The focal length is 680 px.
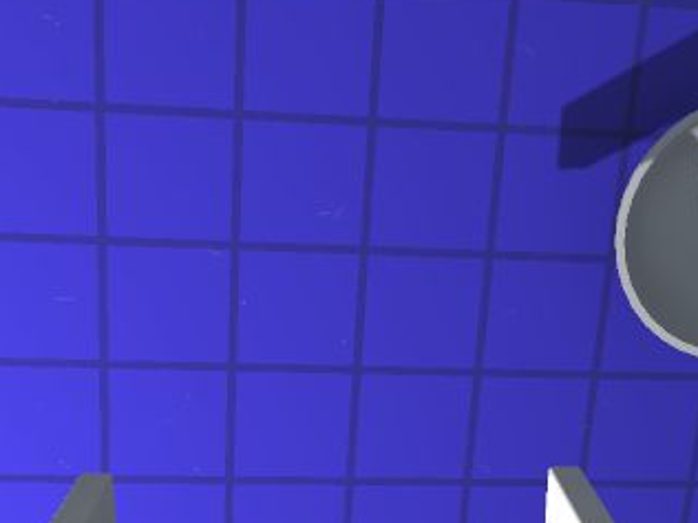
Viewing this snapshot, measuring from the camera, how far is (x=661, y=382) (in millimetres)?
269

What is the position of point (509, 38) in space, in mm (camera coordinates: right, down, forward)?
(55, -77, 231)

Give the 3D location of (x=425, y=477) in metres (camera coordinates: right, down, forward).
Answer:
(0.029, 0.084, 0.272)

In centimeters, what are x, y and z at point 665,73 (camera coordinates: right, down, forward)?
(11.2, -6.6, 23.8)

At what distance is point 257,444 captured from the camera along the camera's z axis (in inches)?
10.37

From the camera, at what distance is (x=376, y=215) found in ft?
0.80

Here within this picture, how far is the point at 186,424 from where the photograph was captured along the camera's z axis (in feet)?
0.85

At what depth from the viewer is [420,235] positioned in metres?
0.25

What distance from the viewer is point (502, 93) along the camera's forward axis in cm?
23.5

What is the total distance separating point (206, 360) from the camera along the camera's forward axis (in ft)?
0.83

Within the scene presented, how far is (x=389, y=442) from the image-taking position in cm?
26.7

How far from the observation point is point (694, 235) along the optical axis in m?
0.25
